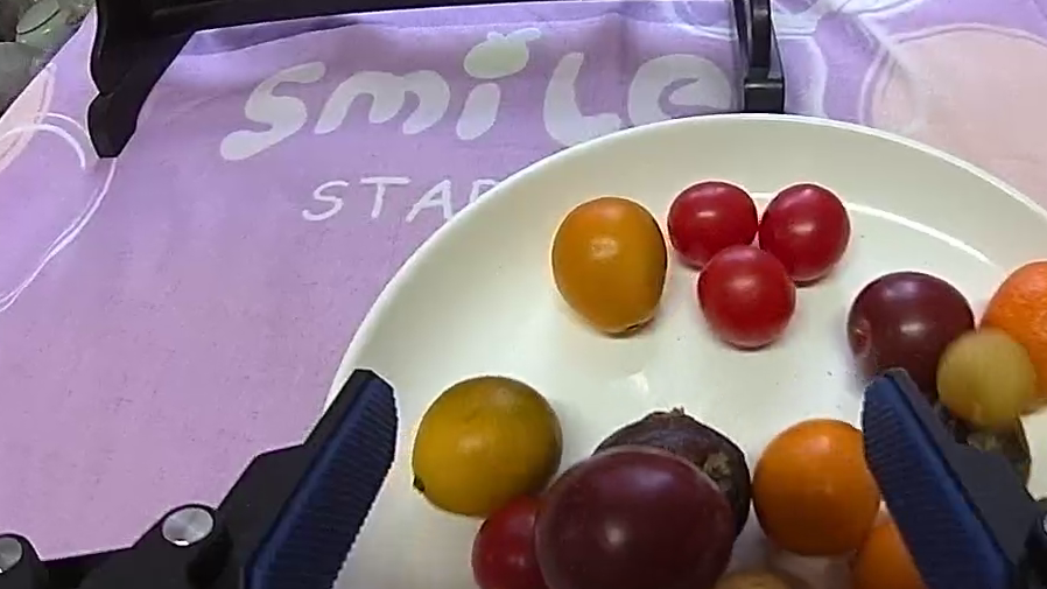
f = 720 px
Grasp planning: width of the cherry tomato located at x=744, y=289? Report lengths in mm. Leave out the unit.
29
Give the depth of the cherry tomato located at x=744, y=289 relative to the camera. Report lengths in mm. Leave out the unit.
213
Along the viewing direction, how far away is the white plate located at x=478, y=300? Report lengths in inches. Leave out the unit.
9
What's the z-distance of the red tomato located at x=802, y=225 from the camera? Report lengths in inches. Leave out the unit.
9
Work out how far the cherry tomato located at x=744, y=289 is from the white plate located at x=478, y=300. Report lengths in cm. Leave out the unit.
8
